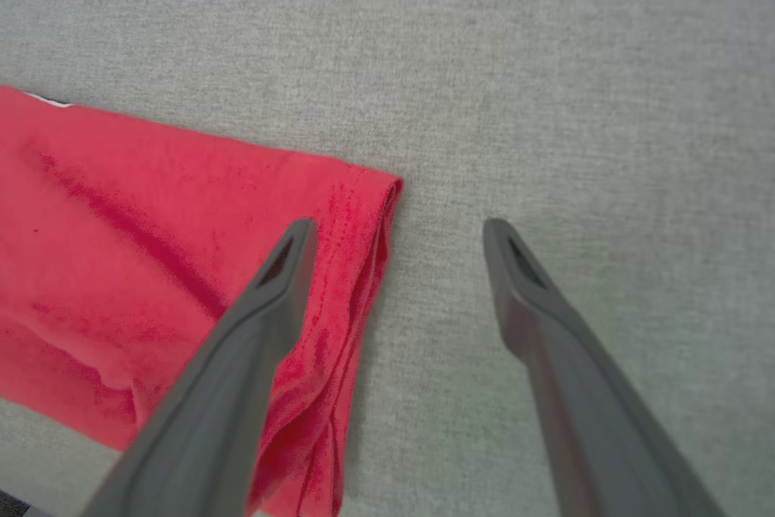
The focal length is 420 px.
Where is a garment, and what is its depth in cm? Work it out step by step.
Location: (65, 227)
Opposite edges: (64, 423), (130, 118)
Apparent size = sqrt((130 - 64)^2 + (423 - 118)^2) = 312 px
Actual size: about 13.0 cm
Depth = focal length * actual size / apparent size = 420 * 13.0 / 312 = 17.5 cm
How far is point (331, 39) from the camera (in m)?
0.166
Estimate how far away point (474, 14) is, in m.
0.156
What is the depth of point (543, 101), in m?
0.146
